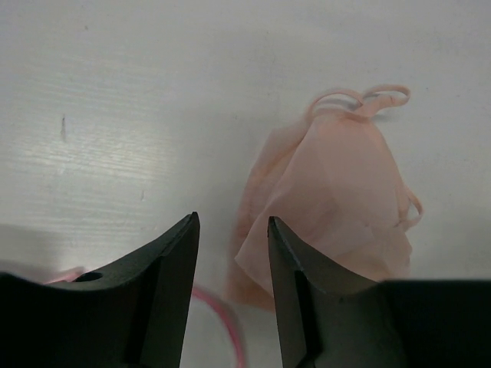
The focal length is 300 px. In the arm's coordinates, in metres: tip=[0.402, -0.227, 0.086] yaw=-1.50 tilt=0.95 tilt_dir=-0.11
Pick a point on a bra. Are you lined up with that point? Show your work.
Bra: at (337, 192)
Going straight down, the gripper lands at: (212, 214)
Gap right in the picture ≈ 0.075 m
Gap up in the picture ≈ 0.017 m
Picture right, in the arm's axes = (cos(yaw), sin(yaw)) = (cos(-1.50), sin(-1.50)) = (0.071, -0.997)
Picture up, in the arm's axes = (-sin(yaw), cos(yaw)) = (0.997, 0.071)
Move = gap right × picture right + gap up × picture up = 0.075 × (0.071, -0.997) + 0.017 × (0.997, 0.071) = (0.022, -0.074) m
Goal = tip + move = (0.402, -0.227) + (0.022, -0.074) = (0.424, -0.301) m
Length of the move = √(0.022² + (-0.074)²) = 0.077 m
Lined up (within 0.02 m)? 0.077 ≥ 0.02, so no
